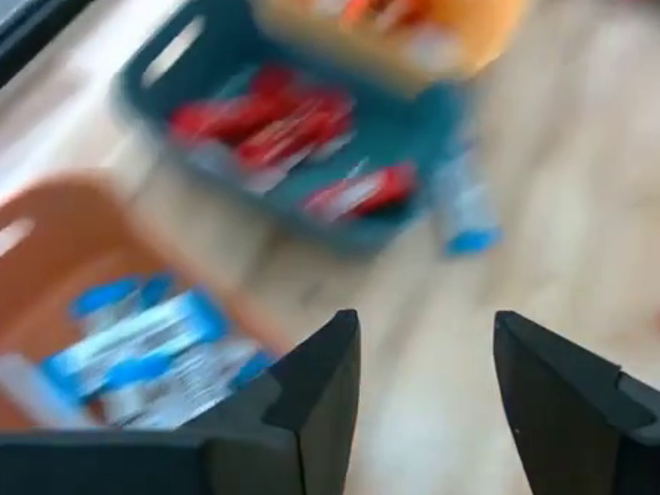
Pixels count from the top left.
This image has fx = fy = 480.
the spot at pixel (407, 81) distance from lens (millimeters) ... 353
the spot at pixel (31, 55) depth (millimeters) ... 392
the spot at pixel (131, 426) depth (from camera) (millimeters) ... 274
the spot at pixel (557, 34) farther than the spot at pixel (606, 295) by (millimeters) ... 108
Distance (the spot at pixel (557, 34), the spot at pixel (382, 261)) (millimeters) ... 316
